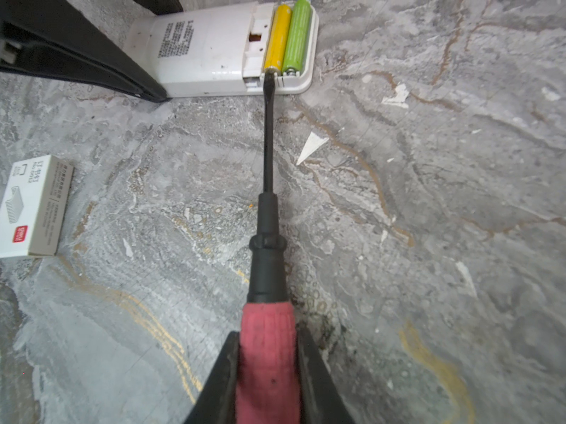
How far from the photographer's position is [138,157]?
141 millimetres

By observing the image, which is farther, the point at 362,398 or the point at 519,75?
the point at 519,75

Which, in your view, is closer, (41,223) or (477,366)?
(477,366)

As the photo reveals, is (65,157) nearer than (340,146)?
No

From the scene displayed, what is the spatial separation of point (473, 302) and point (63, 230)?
210mm

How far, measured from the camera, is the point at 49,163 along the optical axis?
0.13 meters

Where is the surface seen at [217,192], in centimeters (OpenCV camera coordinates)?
(-3.6, -1.0, 12.5)

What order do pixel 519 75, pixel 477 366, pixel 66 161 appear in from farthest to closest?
pixel 66 161 > pixel 519 75 > pixel 477 366

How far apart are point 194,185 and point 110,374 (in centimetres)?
9.4

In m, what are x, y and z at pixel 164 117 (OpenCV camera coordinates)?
(-0.076, -0.057, 0.146)

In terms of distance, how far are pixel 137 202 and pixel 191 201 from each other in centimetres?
3.5

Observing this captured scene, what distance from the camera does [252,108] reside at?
13.7 centimetres

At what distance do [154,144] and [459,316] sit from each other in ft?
0.56

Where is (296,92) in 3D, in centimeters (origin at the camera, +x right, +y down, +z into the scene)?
(0.7, -6.3, 13.2)

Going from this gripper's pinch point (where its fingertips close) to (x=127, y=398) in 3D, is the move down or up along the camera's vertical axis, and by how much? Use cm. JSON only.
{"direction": "down", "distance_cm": 3.1}

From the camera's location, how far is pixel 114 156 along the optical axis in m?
0.14

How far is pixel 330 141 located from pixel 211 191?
0.221 ft

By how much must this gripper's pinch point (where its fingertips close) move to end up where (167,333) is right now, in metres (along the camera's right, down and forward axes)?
(-0.047, 0.005, 0.015)

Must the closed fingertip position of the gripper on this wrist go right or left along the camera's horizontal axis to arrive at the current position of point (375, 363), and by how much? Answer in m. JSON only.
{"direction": "right", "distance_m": 0.043}

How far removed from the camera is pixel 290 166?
0.402ft

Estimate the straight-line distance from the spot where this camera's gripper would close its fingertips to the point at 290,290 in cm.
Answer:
2.2

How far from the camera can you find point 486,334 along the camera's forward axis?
0.09 metres

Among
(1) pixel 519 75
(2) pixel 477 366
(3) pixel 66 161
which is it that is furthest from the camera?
(3) pixel 66 161

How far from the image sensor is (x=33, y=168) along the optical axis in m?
0.13

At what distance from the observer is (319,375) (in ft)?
0.23

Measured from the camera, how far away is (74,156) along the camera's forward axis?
0.495 ft

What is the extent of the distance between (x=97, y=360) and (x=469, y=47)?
0.23 meters
